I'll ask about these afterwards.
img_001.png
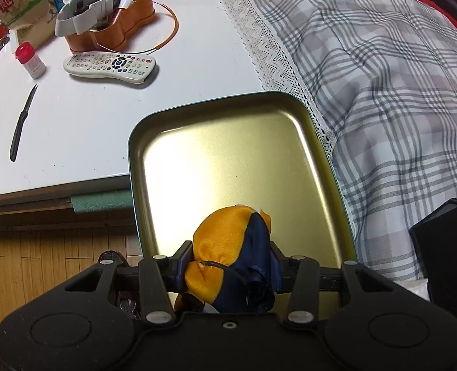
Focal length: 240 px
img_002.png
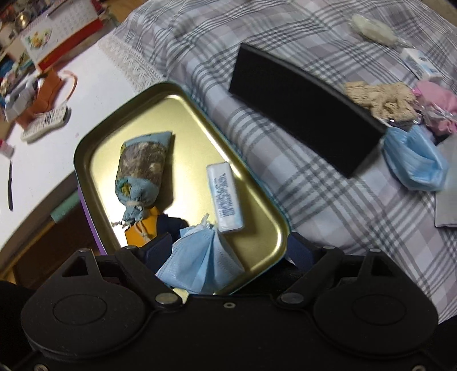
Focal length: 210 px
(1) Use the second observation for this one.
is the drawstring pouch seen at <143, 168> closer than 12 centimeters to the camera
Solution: No.
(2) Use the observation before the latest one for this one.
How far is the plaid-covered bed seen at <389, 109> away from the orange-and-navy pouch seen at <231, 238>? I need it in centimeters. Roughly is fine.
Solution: 24 centimeters.
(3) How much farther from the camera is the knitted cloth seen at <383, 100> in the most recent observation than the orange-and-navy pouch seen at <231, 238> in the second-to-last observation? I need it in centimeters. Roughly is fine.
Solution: 6 centimeters.
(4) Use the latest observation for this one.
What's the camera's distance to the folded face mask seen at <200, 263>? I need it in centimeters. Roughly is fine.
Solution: 20 centimeters.
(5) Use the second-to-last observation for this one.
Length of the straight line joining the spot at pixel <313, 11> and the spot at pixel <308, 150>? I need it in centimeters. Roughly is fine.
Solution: 24 centimeters.
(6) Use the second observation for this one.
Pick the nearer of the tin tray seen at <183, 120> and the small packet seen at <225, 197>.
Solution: The small packet.
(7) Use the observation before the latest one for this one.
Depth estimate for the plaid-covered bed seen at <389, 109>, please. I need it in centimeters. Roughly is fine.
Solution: 22 centimeters.
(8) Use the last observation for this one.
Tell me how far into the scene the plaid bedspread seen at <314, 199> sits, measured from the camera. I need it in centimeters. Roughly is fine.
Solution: 20 centimeters.
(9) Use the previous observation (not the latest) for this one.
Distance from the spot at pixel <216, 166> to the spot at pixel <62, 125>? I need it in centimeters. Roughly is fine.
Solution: 25 centimeters.
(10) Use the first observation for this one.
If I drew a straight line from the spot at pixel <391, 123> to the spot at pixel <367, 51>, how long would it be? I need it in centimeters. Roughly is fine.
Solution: 11 centimeters.
